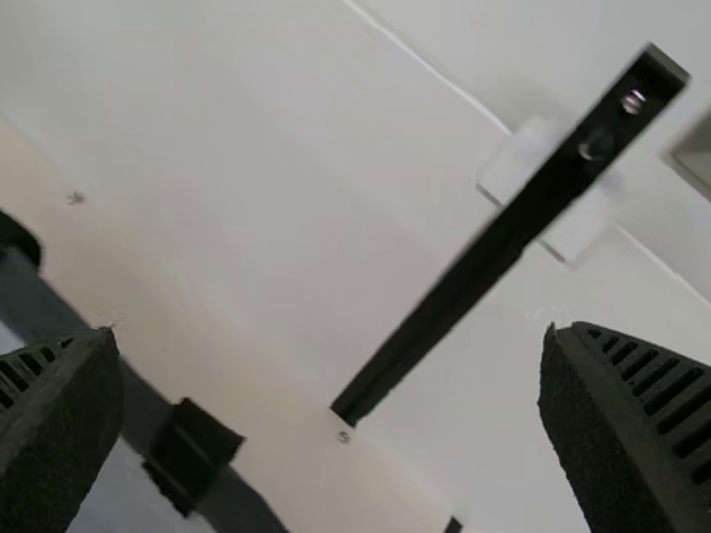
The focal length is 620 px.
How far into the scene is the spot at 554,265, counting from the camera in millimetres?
514
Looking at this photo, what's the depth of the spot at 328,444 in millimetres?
704
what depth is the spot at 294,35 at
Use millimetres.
549
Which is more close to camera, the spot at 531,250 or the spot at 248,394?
spot at 531,250
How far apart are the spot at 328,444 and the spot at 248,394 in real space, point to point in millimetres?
109
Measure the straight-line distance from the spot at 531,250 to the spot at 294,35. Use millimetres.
276
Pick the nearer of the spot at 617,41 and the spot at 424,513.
spot at 617,41
